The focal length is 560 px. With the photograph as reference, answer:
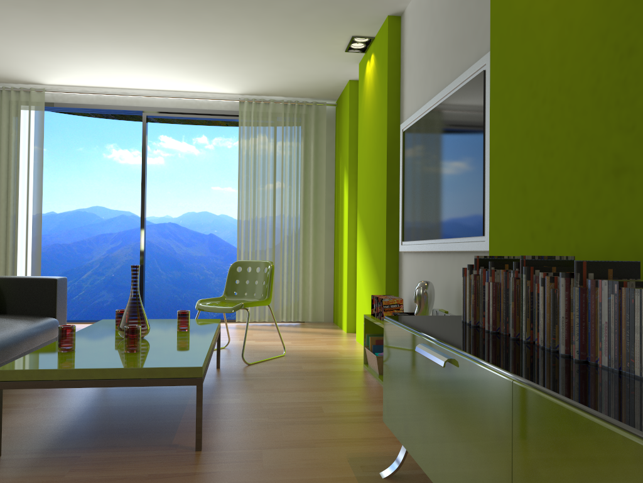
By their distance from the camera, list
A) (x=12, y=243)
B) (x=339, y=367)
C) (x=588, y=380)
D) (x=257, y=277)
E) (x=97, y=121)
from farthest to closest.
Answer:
(x=97, y=121), (x=12, y=243), (x=257, y=277), (x=339, y=367), (x=588, y=380)

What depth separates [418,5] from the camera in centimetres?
382

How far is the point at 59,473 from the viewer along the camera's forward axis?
205cm

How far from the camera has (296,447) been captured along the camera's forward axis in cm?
236

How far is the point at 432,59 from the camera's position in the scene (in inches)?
138

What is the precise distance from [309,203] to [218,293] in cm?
662

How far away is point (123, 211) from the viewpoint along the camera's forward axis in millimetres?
12167

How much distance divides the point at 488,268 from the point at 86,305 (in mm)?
11461

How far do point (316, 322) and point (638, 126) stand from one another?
17.6ft

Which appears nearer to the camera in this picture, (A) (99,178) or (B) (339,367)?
(B) (339,367)

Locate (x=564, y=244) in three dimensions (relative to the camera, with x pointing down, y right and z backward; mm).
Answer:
(11, 805, -1848)

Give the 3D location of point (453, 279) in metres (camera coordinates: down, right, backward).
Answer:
(0.21, 0.73, -3.11)

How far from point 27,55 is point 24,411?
3.73m

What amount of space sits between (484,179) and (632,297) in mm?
1590

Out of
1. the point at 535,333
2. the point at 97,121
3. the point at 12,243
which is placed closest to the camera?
the point at 535,333

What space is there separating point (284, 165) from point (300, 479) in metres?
4.84

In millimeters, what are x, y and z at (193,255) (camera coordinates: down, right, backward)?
(318, -2872, -12515)

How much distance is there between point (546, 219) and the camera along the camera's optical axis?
77.1 inches

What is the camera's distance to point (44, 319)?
3808 mm

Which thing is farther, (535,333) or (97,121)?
(97,121)

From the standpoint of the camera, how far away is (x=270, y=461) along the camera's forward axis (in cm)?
220

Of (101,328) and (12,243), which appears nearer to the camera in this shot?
(101,328)

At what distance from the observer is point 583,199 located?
1747 mm
